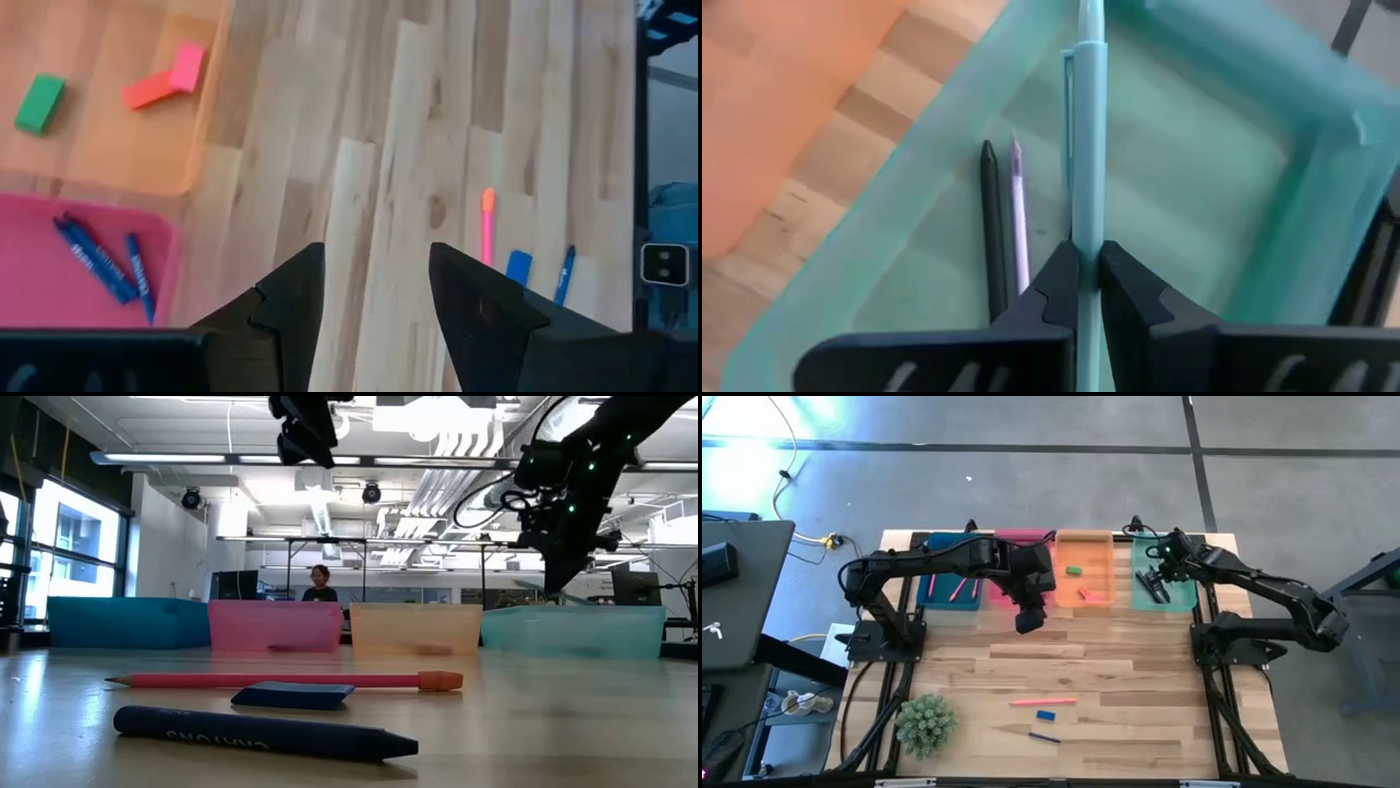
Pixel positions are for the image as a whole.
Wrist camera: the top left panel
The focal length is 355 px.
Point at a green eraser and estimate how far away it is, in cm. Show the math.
Position in the image: (40, 103)
Endpoints: (26, 131), (53, 75)
Span in pixels = √((53 - 26)² + (131 - 75)²) = 62 px
Real span ≈ 5.0 cm
Depth = focal length × real span / span in pixels = 355 × 5.0 / 62 = 28.6 cm
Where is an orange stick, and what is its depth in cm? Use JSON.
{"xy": [149, 89], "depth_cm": 30.0}
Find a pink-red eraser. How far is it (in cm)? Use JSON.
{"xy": [187, 66], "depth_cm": 30.6}
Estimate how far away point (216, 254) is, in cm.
30.5
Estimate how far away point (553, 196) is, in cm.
38.9
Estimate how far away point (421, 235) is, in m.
0.349
